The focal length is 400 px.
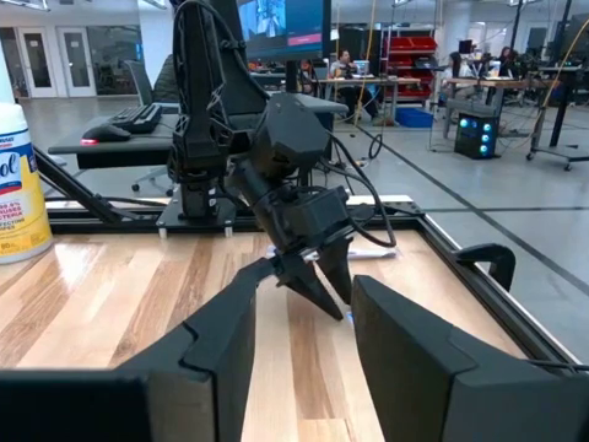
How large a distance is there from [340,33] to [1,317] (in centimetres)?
581.6

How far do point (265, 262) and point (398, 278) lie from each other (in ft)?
0.681

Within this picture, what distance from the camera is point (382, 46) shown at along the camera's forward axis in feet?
18.276

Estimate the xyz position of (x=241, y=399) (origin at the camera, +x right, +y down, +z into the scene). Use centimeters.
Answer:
(-1.1, 3.7, 8.1)

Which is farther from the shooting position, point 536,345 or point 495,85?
point 495,85

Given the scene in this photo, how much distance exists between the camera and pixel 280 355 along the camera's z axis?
0.387 metres

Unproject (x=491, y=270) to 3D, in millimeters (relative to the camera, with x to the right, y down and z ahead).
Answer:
(259, 66, 543)

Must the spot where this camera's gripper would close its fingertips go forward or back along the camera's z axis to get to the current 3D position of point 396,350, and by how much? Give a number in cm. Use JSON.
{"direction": "back", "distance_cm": 3.2}

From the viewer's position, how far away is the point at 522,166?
4.391 m

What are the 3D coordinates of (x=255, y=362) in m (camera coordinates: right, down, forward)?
(-0.037, 0.135, 0.376)

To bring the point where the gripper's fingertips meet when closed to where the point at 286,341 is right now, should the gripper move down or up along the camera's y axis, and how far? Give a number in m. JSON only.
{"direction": "down", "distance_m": 0.105}

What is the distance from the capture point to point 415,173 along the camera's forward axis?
4055 mm

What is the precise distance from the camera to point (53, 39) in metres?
4.718

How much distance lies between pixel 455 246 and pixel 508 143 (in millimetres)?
5216

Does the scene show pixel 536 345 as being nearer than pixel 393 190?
Yes

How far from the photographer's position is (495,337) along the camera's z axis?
425 millimetres

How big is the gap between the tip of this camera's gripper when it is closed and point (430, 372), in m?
0.048

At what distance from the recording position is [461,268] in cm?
53.1

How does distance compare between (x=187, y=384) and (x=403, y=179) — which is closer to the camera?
(x=187, y=384)

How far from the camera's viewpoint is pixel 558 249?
2.569 meters

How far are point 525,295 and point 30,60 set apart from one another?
18.821 feet

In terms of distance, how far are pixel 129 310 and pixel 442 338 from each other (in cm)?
44.1

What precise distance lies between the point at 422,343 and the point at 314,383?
311 mm

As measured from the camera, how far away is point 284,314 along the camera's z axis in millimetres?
449

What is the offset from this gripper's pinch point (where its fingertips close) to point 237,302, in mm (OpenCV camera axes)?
(-15, -1, -25)

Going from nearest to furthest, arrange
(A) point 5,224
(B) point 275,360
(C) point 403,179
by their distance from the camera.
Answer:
(B) point 275,360 < (A) point 5,224 < (C) point 403,179

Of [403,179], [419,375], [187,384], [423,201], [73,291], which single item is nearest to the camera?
[187,384]
